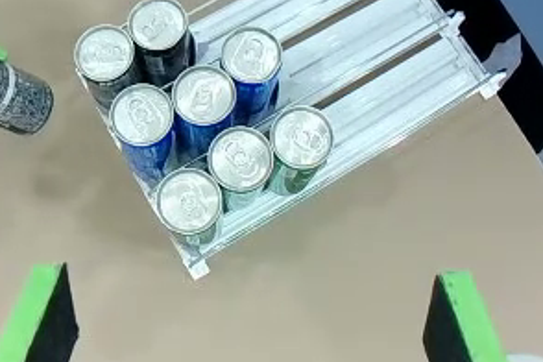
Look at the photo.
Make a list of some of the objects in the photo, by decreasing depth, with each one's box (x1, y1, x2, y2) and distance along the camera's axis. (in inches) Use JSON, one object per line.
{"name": "blue soda can", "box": [222, 28, 283, 126], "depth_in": 21.5}
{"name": "blue soda can", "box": [172, 66, 236, 161], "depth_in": 20.9}
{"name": "blue soda can", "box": [109, 83, 174, 183], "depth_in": 20.7}
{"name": "green soda can", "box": [268, 107, 332, 196], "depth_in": 20.6}

